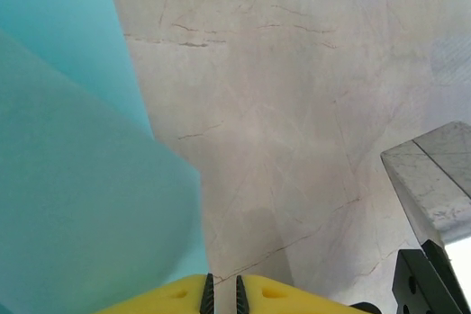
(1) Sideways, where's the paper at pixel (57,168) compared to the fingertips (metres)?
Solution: left 0.038 m
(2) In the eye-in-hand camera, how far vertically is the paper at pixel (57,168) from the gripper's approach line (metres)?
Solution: up 0.035 m
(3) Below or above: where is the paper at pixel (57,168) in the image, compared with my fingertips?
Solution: above
